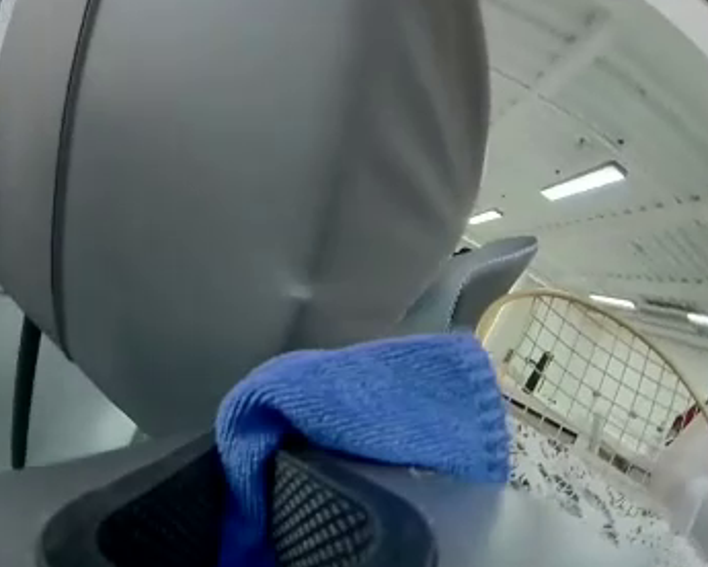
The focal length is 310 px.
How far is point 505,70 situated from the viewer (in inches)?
91.78

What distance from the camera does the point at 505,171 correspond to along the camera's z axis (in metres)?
3.99

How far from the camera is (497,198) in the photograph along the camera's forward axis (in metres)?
4.86

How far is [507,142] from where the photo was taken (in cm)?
336.7

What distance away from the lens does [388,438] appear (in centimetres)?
9.2

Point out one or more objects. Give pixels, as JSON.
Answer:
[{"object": "cloth", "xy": [376, 395]}]
